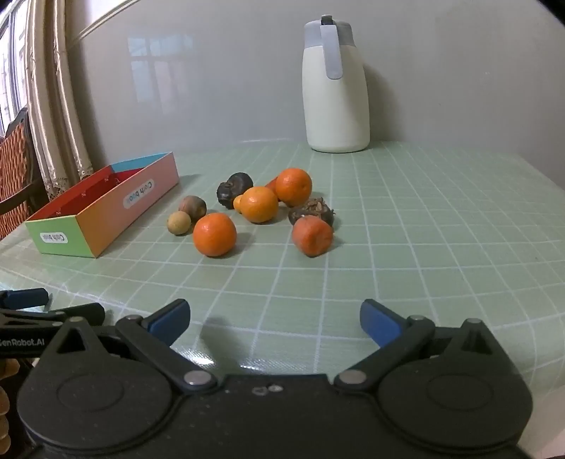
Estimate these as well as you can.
the reddish-orange fruit @ (x=214, y=234), width
[mm] Just the number.
40
How much is the distance from the reddish-orange fruit @ (x=214, y=234) to the grey handle @ (x=330, y=40)? [mm] Just the number.
367
Which of these is closer to the viewer: the reddish-orange fruit @ (x=214, y=234) or the small tan ball-shaped fruit @ (x=179, y=222)?
reddish-orange fruit
